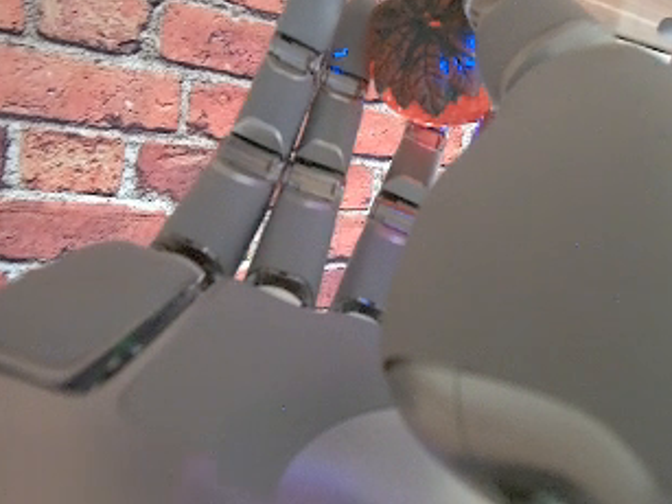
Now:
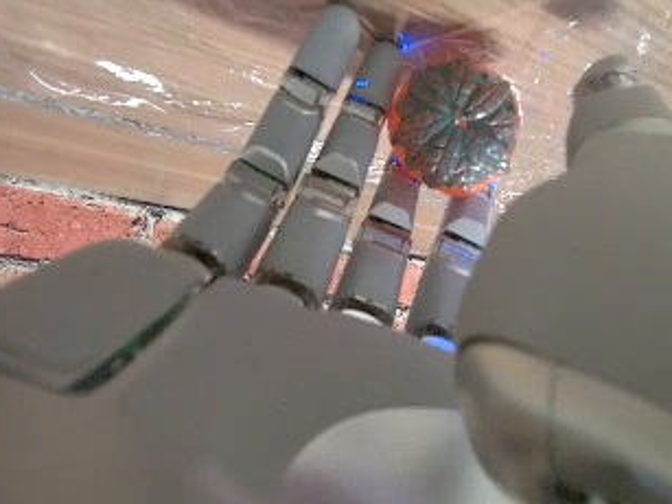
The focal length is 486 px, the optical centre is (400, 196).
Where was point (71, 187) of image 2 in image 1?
out of view
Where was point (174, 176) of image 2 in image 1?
out of view
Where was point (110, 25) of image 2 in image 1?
out of view
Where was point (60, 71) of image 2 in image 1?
out of view
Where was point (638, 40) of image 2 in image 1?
out of view
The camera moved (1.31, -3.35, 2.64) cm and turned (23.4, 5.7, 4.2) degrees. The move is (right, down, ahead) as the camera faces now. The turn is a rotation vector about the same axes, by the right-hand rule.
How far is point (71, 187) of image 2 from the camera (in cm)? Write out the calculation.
Same point in image 1: out of view, so can't triangulate
Depth by eye ≈ 46.3 cm
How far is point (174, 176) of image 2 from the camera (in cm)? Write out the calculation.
Same point in image 1: out of view, so can't triangulate
Depth by eye ≈ 38.2 cm
